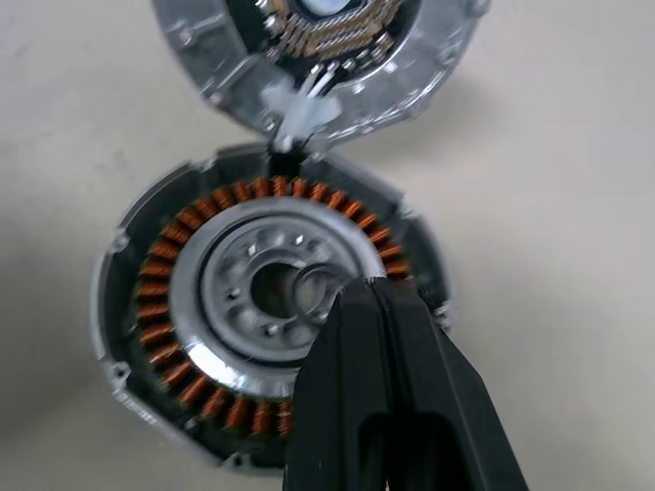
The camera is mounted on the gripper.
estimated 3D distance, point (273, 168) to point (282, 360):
6.3 cm.
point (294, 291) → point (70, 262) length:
7.6 cm.
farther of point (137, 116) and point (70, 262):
Point (137, 116).
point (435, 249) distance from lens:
11.9 cm.
